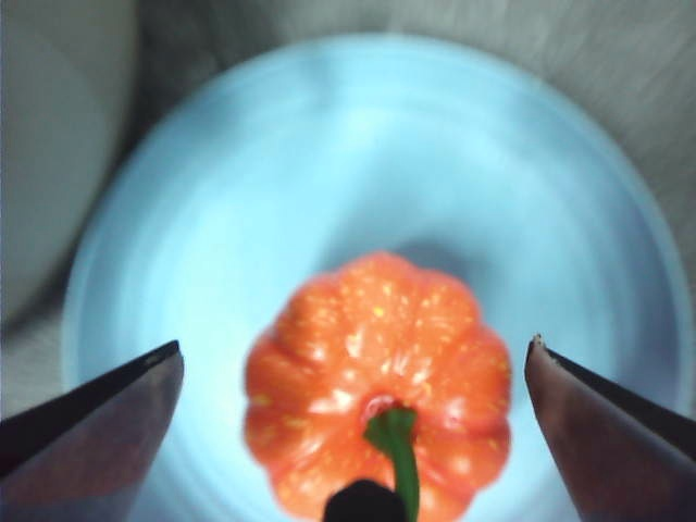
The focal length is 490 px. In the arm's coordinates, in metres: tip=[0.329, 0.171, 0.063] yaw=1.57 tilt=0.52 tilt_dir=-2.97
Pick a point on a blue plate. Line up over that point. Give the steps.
Blue plate: at (337, 149)
Spot straight below the gripper: (356, 353)
Offset right in the picture ≈ -0.012 m
Offset up in the picture ≈ 0.076 m
Picture right, in the arm's axes = (cos(yaw), sin(yaw)) = (cos(1.57), sin(1.57)) = (0.001, 1.000)
Picture up, in the arm's axes = (-sin(yaw), cos(yaw)) = (-1.000, 0.001)
Move = offset right · picture right + offset up · picture up = -0.012 · (0.001, 1.000) + 0.076 · (-1.000, 0.001) = (-0.076, -0.012) m
Goal = tip + move = (0.329, 0.171) + (-0.076, -0.012) = (0.253, 0.159) m
Length of the move = √((-0.076)² + (-0.012)²) = 0.077 m
Lined up before the move (within 0.02 m)? 0.077 ≥ 0.02, so no
